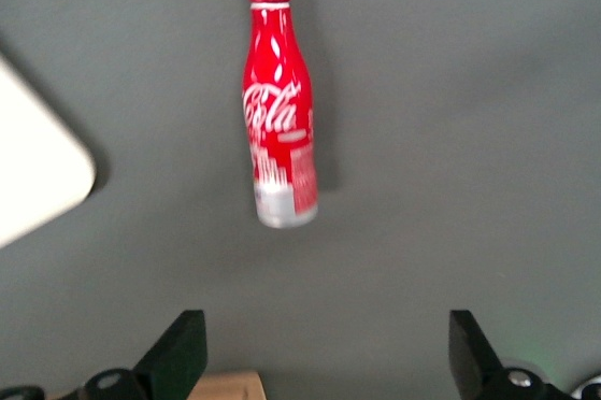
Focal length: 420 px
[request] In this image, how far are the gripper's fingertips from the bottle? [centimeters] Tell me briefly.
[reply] The distance from the fingertips to the bottle is 17.1 centimetres.
